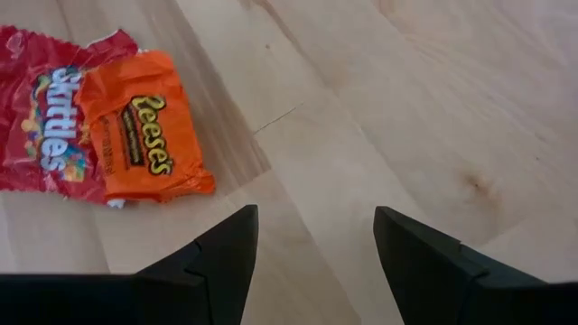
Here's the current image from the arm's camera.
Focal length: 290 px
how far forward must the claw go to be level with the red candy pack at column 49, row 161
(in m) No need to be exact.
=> Approximately 0.04m.
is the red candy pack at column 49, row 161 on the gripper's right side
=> No.
